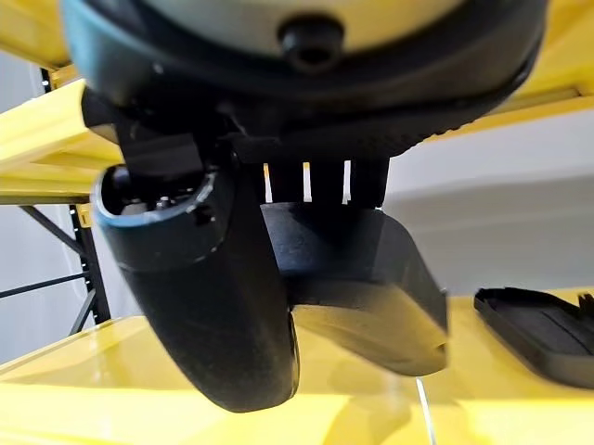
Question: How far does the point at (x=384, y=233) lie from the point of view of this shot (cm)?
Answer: 10.5 cm

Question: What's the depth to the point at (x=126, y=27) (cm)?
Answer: 4.1 cm

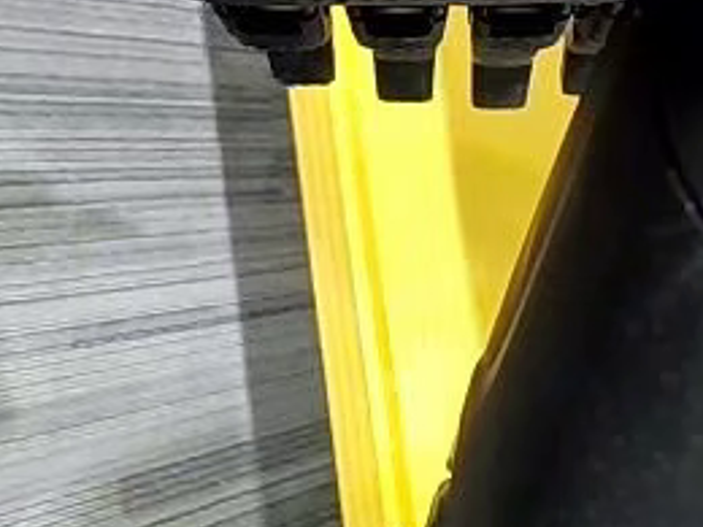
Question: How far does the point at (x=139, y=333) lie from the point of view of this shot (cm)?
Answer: 64.8 cm

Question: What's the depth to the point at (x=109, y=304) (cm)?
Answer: 63.7 cm

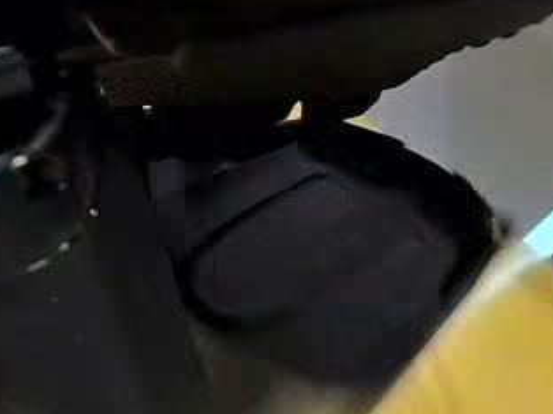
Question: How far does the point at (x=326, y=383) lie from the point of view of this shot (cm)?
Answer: 8.7 cm

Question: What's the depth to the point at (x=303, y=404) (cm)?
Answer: 9.2 cm

